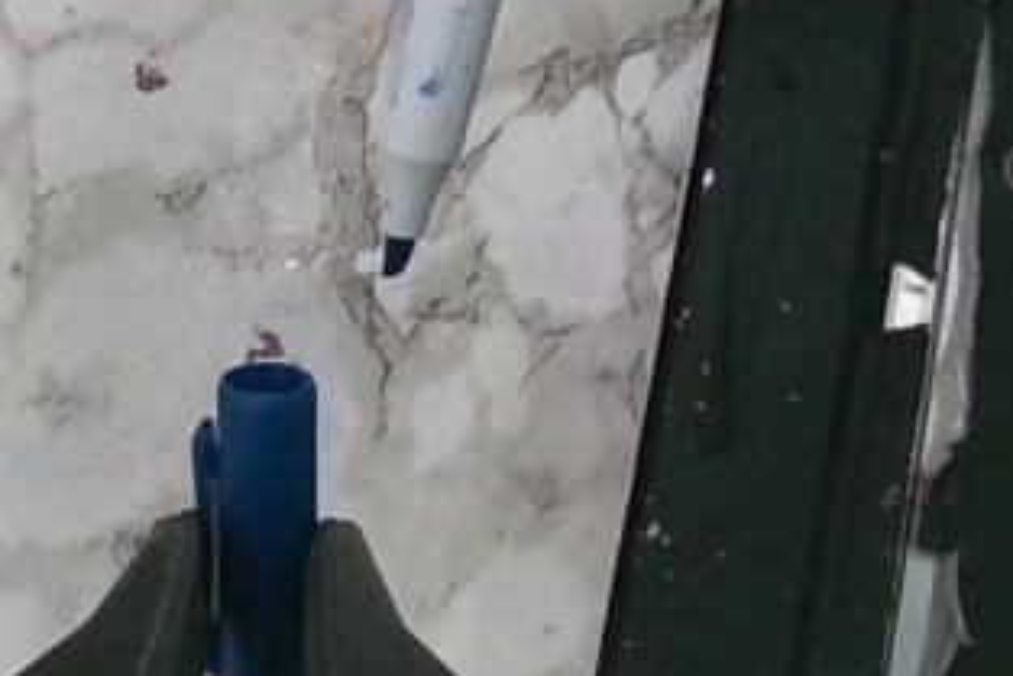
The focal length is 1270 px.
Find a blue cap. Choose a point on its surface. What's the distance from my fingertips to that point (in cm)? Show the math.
Where the fingertips would meet: at (263, 551), depth ~ 14.9 cm
Blue cap: at (257, 457), depth ~ 13.6 cm
Forward = object depth - fingertip depth = 13.6 - 14.9 = -1.3 cm
Right of the fingertips ~ 0.0 cm
Down from the fingertips ~ -1.2 cm
Distance = sqrt(forward**2 + right**2 + down**2) = sqrt((-1.3)**2 + 0.0**2 + (-1.2)**2) = 1.8 cm
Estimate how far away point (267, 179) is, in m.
0.322
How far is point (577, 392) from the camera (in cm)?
30.4
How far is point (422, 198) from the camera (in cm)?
12.1
